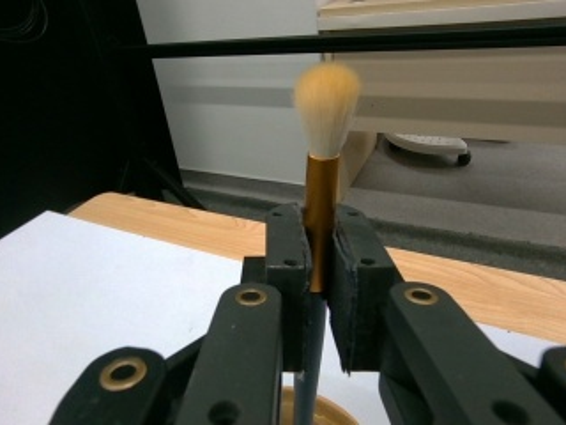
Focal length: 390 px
Question: Depth to the brush near x=321, y=213, please. Report lengths in metres.
Answer: 0.10 m.

Question: Depth to the spot at x=36, y=34, please. Report lengths in metres.
Answer: 1.17 m.

Question: Depth to the spot at x=423, y=158, please. Report lengths in metres.
Answer: 1.85 m.

Question: Depth to the spot at x=177, y=238, please. Report lengths in metres.
Answer: 0.50 m.

Question: Depth to the spot at x=167, y=188, please. Report lengths in metres.
Answer: 1.55 m.

